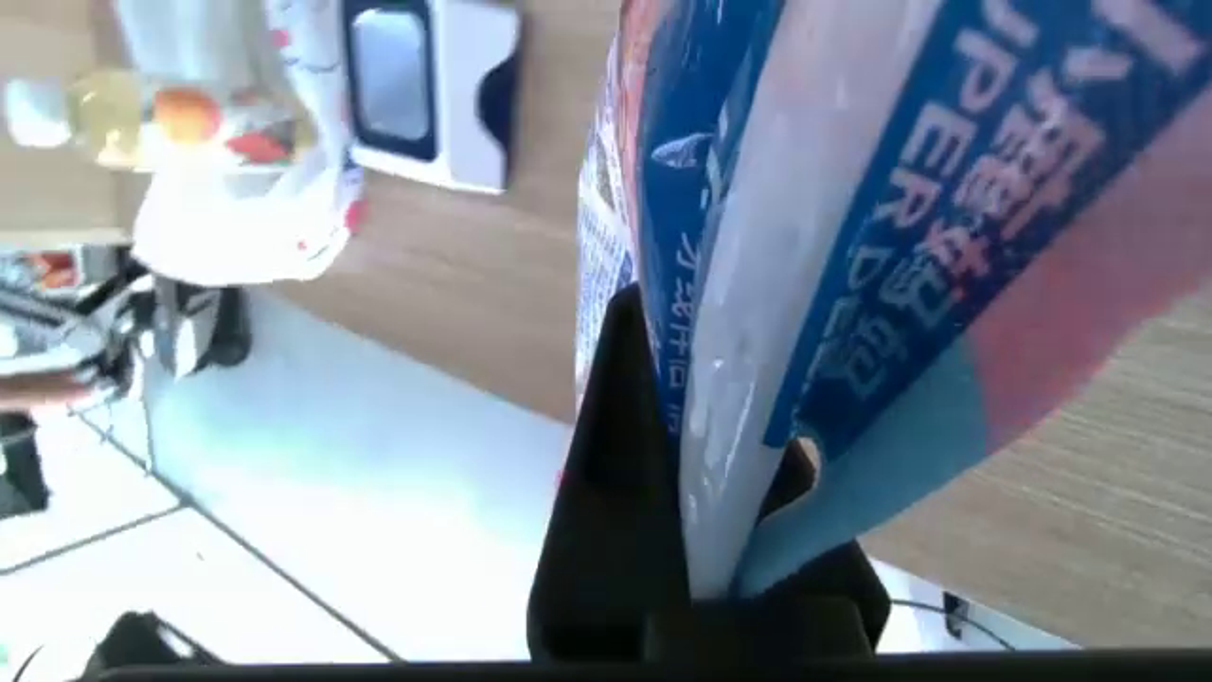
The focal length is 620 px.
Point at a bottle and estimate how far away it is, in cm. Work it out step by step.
Pixel: (144, 124)
Edge pixels: (153, 169), (164, 82)
Apparent span = √((164 − 153)² + (169 − 82)²) = 88 px
Actual span ≈ 6.0 cm
Distance from the camera = focal length × actual span ÷ apparent span = 620 × 6.0 ÷ 88 = 42.3 cm
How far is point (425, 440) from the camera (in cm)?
174.7
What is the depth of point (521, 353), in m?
0.43
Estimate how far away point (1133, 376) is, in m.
0.24
